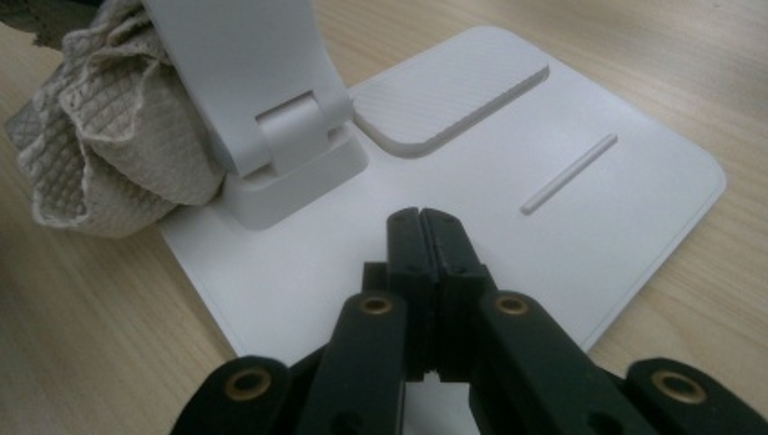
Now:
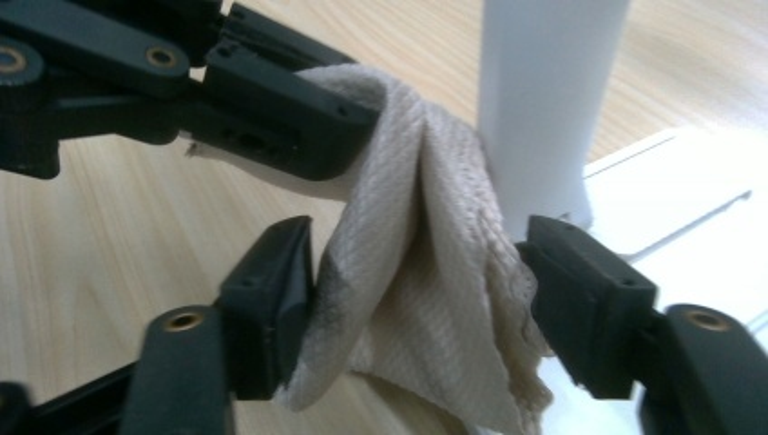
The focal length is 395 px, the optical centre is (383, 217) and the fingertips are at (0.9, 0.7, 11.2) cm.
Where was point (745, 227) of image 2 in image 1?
[545, 104]
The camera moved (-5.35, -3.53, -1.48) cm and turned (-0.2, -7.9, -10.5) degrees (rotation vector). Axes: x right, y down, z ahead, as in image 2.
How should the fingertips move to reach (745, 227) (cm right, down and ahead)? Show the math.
Same point in image 1: (545, 104)
Lens distortion: small
Corrected for the turn = (545, 104) rotated by (0.2, 7.9, 10.5) degrees = (633, 133)
Parallax in x = 633 - 745 = -112 px
Pixels from centre = 633 - 383 = 250 px
Depth = (focal length · move right - pixels from centre · move ahead) / parallax = (395 · (-5.35) - 250 · (-1.48)) / (-112) = (-2113.25 - (-370)) / (-112) = -1743.25 / (-112) = 15.6 cm
Right of the camera ≈ 14.5 cm
Down from the camera ≈ 0.4 cm
From the fingertips = (right, down, depth) - fingertips = (14.5, 0.4, 15.6) - (0.9, 0.7, 11.2) = (13.6, -0.3, 4.4) cm
Between the fingers? no
